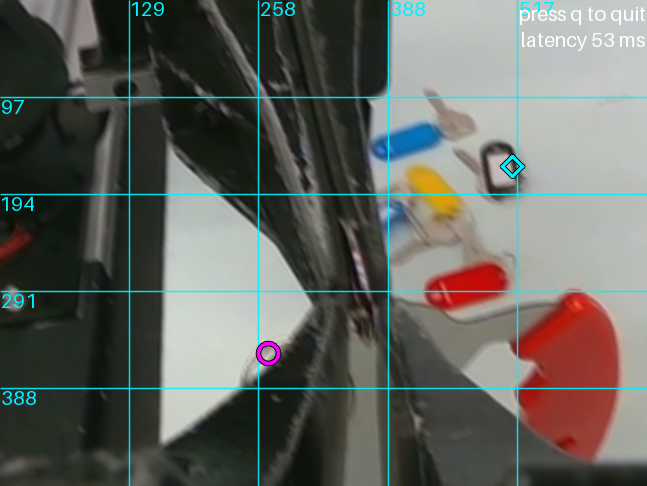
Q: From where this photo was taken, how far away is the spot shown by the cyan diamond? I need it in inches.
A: 20.8
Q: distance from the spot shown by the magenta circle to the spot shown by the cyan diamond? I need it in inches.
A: 7.7
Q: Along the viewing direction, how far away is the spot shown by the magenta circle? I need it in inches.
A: 18.7
